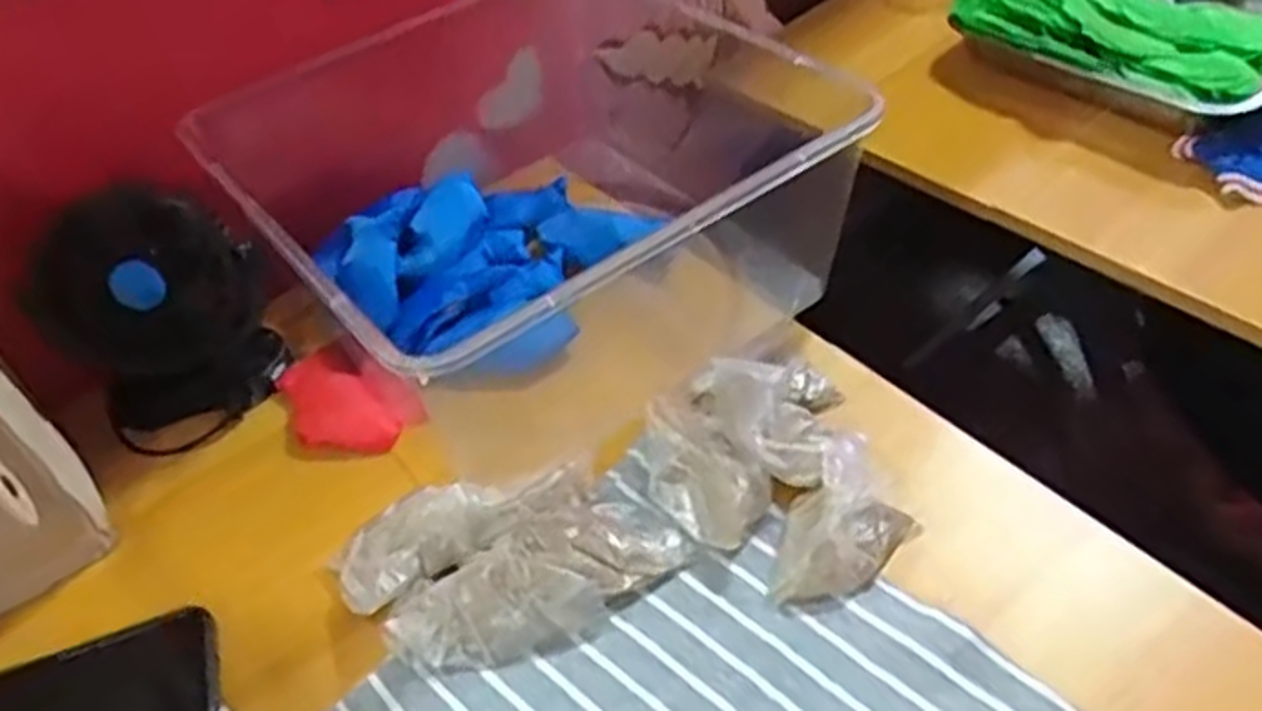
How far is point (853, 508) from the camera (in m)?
0.47
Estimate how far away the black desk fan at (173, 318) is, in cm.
58.3
